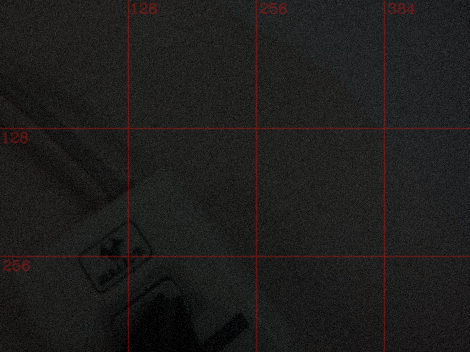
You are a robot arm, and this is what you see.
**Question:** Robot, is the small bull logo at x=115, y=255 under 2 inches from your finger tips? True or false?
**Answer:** true

